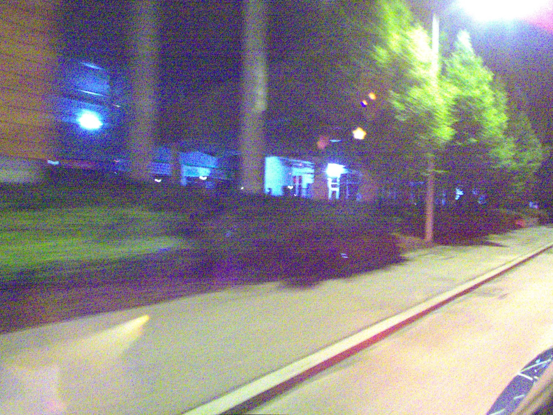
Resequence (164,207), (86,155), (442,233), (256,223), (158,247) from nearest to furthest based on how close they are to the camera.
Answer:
(158,247), (164,207), (256,223), (442,233), (86,155)

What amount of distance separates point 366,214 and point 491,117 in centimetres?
566

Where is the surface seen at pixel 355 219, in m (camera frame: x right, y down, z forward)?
(2.26, 0.33, 10.03)

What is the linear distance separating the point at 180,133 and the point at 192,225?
1894 centimetres

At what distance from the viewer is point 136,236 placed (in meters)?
5.33

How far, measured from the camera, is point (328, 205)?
434 inches

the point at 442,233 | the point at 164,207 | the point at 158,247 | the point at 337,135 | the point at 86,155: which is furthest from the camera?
the point at 86,155

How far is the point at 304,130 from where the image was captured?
9.70 metres

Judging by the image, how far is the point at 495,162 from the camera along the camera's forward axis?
15.3m

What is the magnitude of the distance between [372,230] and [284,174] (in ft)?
119

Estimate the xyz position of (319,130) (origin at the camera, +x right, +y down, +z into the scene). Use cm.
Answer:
(116, -201, 942)

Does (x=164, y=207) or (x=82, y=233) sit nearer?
(x=82, y=233)

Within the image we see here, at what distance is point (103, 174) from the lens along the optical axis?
8262mm

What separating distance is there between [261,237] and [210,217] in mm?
1697

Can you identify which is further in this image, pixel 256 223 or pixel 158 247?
pixel 256 223

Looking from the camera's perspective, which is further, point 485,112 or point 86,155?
point 86,155

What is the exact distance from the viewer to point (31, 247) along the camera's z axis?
14.8 ft

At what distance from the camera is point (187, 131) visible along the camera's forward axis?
23.9 metres

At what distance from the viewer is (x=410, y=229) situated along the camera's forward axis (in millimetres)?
12763

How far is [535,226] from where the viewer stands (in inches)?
894

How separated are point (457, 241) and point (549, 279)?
214 inches

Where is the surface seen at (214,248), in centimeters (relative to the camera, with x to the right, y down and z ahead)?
(-112, 71, 608)

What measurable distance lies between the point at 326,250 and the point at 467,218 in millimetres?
11523
